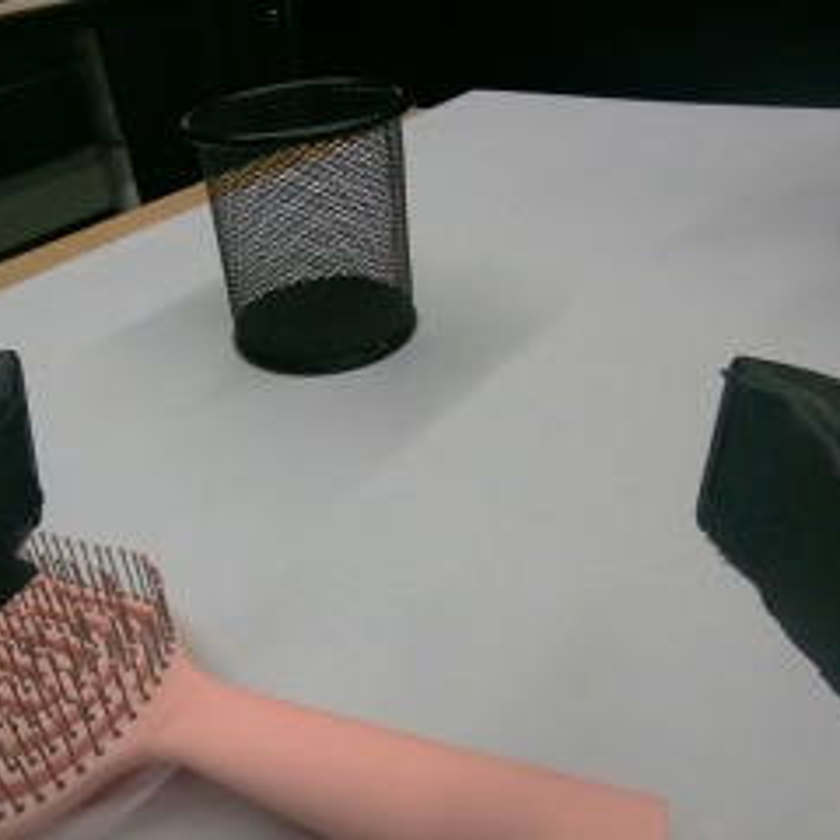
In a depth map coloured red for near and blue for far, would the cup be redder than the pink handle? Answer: no
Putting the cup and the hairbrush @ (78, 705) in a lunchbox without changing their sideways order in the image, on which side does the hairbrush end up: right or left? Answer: left
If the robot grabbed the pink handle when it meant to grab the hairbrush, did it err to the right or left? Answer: right
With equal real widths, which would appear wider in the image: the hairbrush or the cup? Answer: the hairbrush
